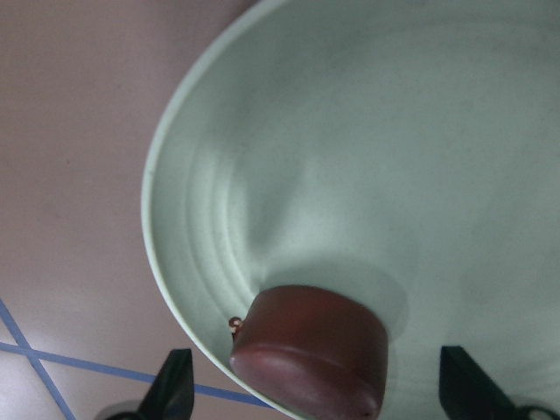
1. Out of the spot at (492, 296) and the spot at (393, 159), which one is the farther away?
spot at (492, 296)
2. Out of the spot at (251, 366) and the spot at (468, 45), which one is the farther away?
spot at (251, 366)
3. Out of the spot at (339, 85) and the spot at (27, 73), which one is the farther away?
spot at (27, 73)
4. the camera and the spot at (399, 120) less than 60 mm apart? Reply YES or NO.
NO
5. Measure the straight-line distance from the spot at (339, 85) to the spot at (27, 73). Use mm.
112
